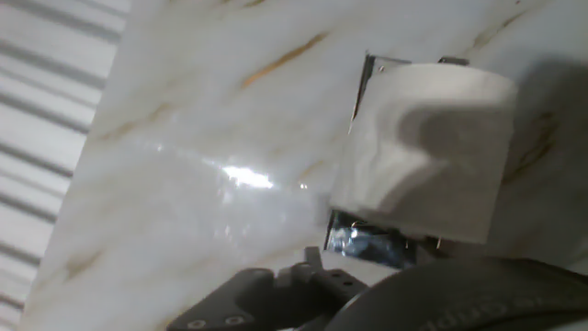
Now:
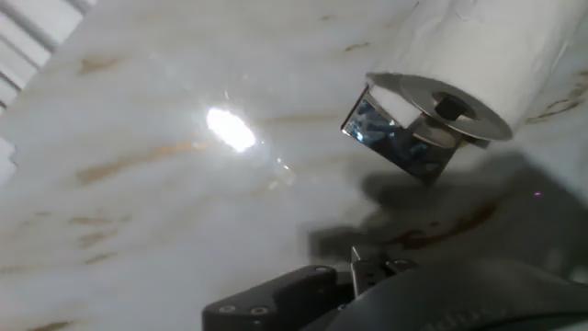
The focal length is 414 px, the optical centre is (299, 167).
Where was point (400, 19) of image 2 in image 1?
[344, 128]
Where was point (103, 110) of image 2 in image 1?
[101, 307]
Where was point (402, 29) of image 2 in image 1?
[345, 160]
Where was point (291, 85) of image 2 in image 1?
[263, 224]
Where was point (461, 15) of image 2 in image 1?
[390, 150]
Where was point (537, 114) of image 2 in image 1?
[512, 171]
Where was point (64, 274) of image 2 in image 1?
out of view
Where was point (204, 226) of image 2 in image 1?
out of view
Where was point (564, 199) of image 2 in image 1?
[570, 244]
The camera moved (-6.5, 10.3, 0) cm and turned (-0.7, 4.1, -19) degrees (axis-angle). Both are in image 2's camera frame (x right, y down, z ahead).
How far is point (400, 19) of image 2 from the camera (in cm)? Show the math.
Same point in image 1: (344, 128)
Lens distortion: small
With the camera's turn undone = (344, 128) rotated by (0.7, -4.1, 19) degrees = (326, 135)
Disparity in y = 135 - 19 = 116 px
Pixels from centre = 135 - 167 = -32 px
Depth = (focal length * move down - pixels from centre * move ahead) / disparity = (414 * 10.3 - (-32) * 0) / 116 = (4264.2 - 0) / 116 = 4264.2 / 116 = 36.8 cm
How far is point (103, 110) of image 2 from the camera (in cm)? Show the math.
Same point in image 1: (101, 307)
Lens distortion: small
With the camera's turn undone = (101, 307) rotated by (0.7, -4.1, 19) degrees = (28, 227)
Disparity in y = 227 - 110 = 117 px
Pixels from centre = 227 - 167 = 60 px
Depth = (focal length * move down - pixels from centre * move ahead) / disparity = (414 * 10.3 - 60 * 0) / 117 = (4264.2 - 0) / 117 = 4264.2 / 117 = 36.4 cm
